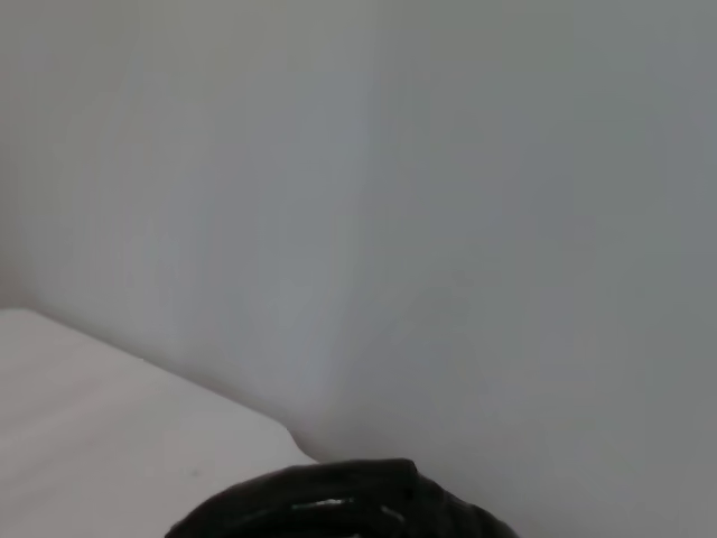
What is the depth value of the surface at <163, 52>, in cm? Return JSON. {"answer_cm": 52.3}
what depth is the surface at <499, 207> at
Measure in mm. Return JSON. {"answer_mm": 424}
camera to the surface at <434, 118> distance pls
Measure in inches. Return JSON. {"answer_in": 16.8}
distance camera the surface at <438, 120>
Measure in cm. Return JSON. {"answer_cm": 42.6}
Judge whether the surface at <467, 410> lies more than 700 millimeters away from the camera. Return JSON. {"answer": false}
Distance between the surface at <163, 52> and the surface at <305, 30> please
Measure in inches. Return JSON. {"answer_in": 5.3}
